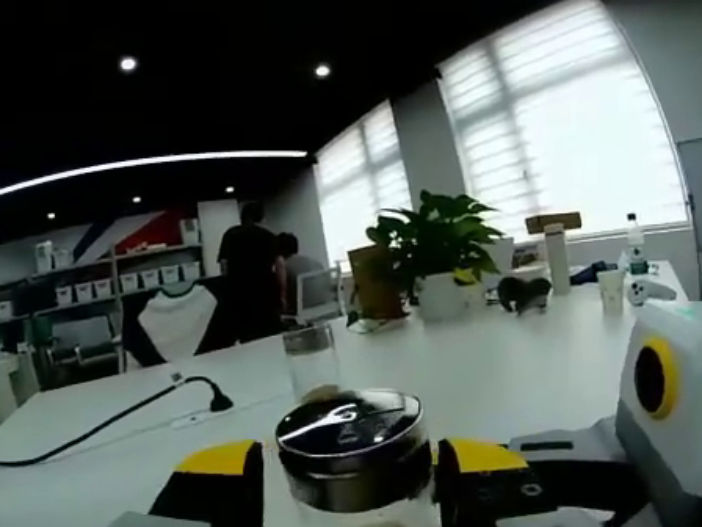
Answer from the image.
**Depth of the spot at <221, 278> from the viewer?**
roughly 115.5 centimeters

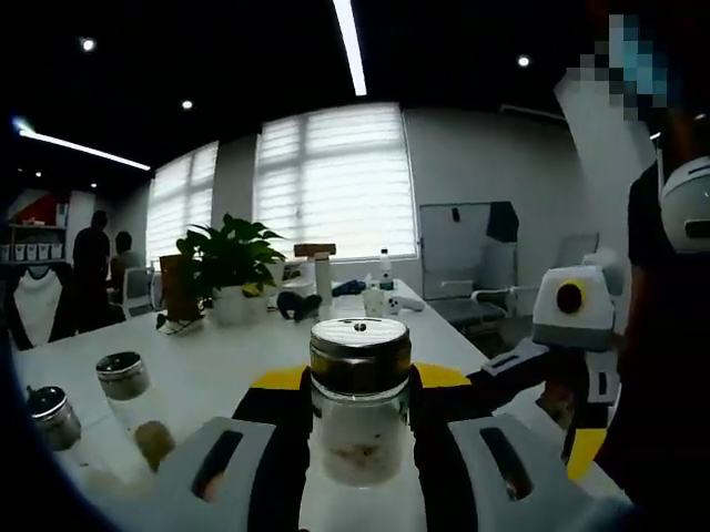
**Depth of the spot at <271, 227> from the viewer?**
roughly 234.6 centimeters

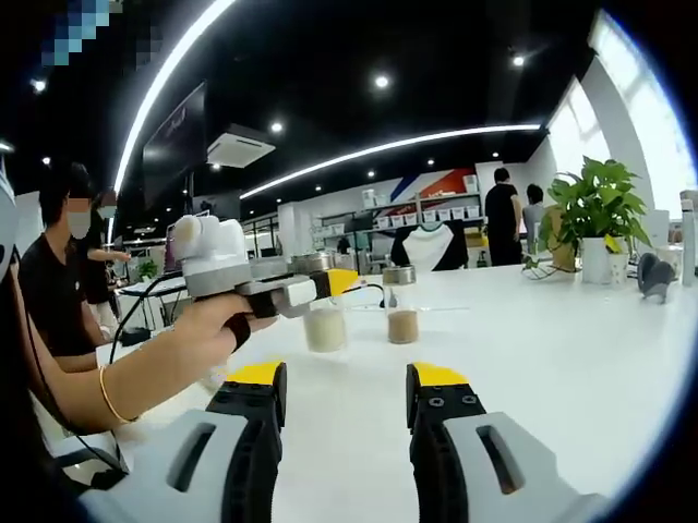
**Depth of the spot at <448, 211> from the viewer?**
roughly 451.5 centimeters

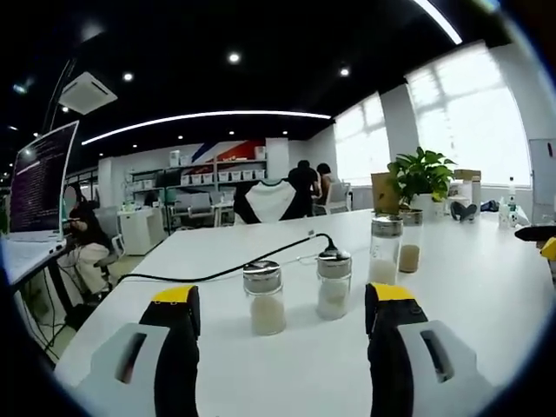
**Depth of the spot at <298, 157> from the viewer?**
roughly 520.8 centimeters

